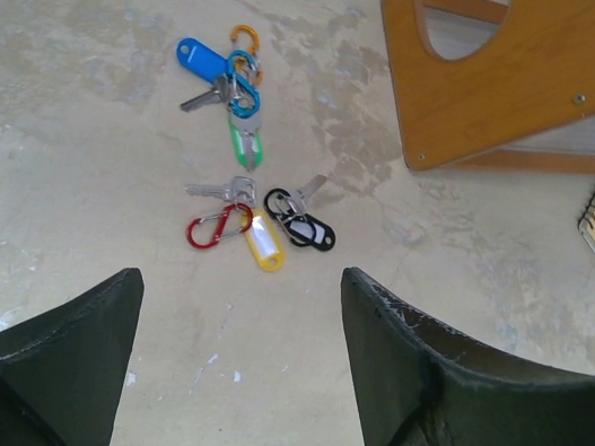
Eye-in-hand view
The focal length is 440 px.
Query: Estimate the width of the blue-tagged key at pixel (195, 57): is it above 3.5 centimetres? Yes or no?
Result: No.
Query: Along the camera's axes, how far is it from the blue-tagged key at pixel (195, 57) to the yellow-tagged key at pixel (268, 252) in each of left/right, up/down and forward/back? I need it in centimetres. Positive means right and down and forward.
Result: 5.3, 14.4, 0.2
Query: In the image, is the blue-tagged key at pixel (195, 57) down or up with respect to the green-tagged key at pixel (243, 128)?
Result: up
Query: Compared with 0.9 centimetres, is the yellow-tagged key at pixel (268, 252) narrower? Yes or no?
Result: No.
